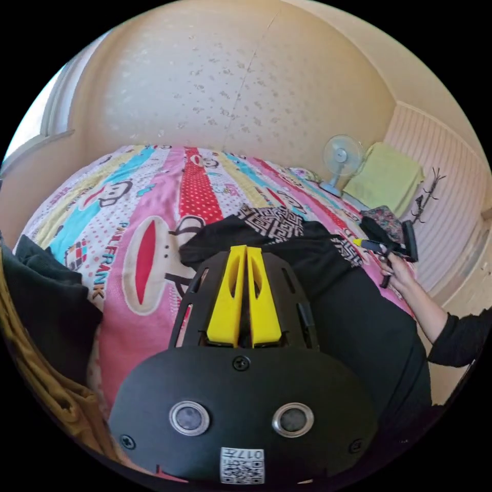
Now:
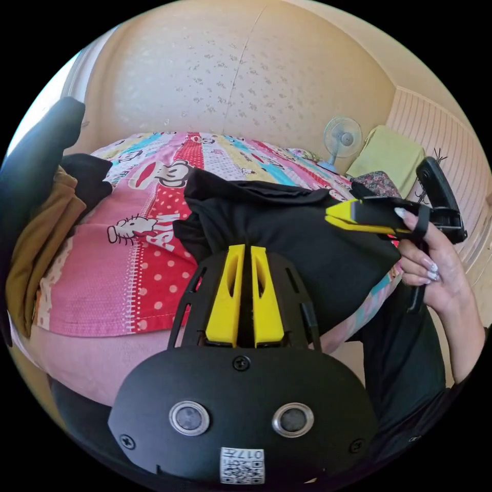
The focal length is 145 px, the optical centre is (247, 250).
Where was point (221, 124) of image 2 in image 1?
[222, 139]
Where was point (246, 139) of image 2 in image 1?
[248, 157]
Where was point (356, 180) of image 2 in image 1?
[367, 214]
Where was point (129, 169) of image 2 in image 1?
[118, 239]
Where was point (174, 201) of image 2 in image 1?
hidden
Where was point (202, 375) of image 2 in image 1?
on the gripper
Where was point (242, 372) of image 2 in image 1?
on the gripper
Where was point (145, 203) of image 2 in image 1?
hidden
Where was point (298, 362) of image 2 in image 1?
on the gripper
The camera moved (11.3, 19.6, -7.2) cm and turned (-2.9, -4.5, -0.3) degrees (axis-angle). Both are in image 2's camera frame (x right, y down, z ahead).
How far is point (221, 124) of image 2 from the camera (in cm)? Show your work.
Same point in image 1: (222, 139)
Lens distortion: too large to triangulate
Depth ≈ 106.3 cm
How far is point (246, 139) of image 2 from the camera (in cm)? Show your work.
Same point in image 1: (248, 157)
Lens distortion: too large to triangulate
Depth ≈ 122.0 cm
